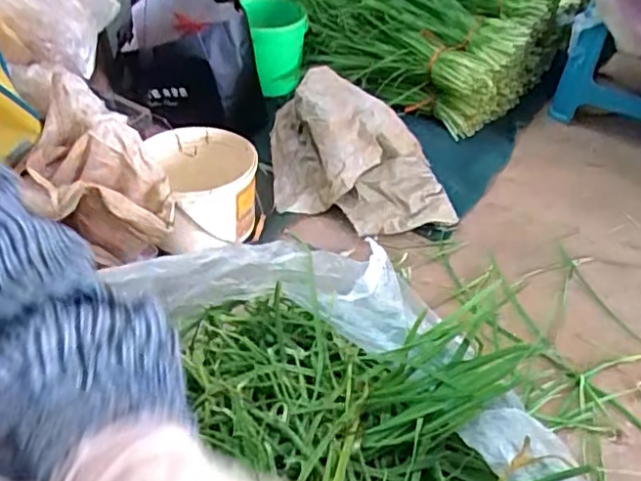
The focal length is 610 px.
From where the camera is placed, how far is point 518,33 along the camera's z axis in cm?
108.1

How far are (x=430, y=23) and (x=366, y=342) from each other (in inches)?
26.51

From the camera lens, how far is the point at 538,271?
41.27 inches

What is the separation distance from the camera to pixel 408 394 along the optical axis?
0.56 m

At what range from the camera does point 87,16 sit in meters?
1.04

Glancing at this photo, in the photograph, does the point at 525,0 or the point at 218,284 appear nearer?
the point at 218,284

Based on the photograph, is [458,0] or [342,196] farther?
[342,196]

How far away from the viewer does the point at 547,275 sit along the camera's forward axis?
3.426 feet

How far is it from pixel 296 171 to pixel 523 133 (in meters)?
0.50

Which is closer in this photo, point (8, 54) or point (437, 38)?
point (8, 54)

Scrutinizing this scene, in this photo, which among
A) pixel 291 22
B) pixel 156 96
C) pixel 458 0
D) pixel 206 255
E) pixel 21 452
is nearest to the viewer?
pixel 21 452

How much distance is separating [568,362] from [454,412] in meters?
0.44

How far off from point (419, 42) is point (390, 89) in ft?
0.50

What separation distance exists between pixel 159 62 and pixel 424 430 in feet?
3.17

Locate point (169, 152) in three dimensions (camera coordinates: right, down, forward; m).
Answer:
(-0.280, -0.164, 1.141)

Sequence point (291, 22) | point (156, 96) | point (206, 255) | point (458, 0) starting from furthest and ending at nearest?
point (156, 96), point (291, 22), point (458, 0), point (206, 255)

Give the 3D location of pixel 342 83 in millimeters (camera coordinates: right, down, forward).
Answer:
(39, -277, 1073)

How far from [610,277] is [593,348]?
0.584 feet

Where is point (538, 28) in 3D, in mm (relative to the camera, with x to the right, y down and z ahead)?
(409, -396, 1121)

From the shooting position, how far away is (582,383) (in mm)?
871

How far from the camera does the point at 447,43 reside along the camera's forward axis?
1.14 meters

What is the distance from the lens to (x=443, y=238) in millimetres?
1091

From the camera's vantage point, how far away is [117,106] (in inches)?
42.65
